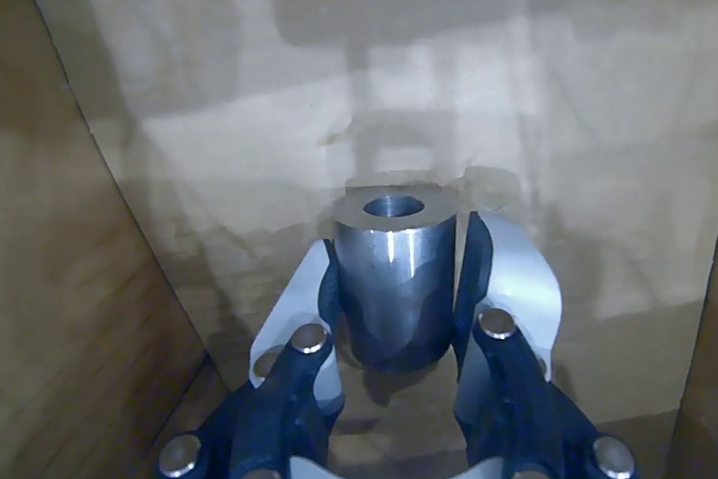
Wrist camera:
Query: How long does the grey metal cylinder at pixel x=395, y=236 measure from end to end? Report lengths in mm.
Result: about 57 millimetres
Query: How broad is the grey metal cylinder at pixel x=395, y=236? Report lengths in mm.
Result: about 33 millimetres
